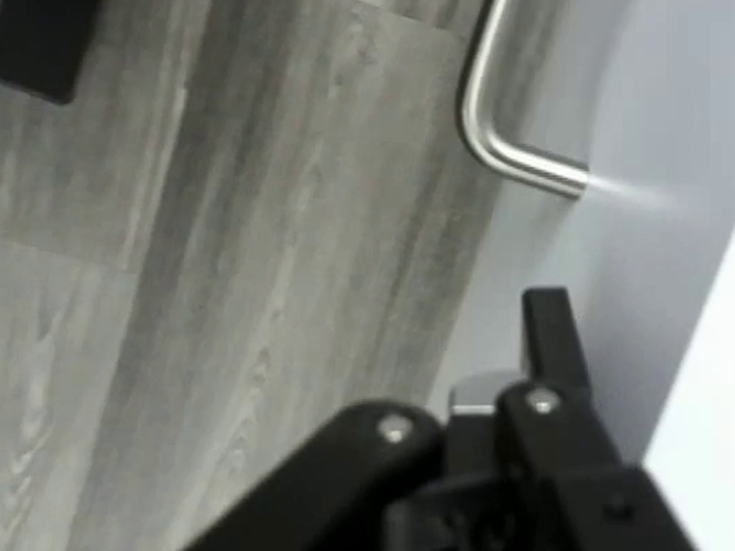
**Please tell me the depth of the point at (331,166) as seen from the camera.
(1) 36 inches
(2) 61 inches
(3) 12 inches
(4) 21 inches**
1

**Does the point at (376,281) lie beyond 92 inches of the camera?
(1) Yes
(2) No**
2

**What's the camera depth reading for the point at (235,32)?
(1) 18 inches
(2) 9 inches
(3) 35 inches**
3

**More than 30 inches between the camera and the point at (180,136)?
(1) Yes
(2) No**
1

**Depth reading at the point at (22,259)?
(1) 21 inches
(2) 37 inches**
2

**Please determine how far apart the point at (331,166) and the point at (22,259) are.
(1) 11 inches
(2) 6 inches
(3) 3 inches**
1

**Camera distance of the point at (33,154)?
(1) 156 inches
(2) 36 inches
(3) 325 inches
(4) 75 inches**
2

**What is the true 3D distance from the point at (229,73) to the point at (376,281)?
(1) 9 inches
(2) 4 inches
(3) 6 inches**
1

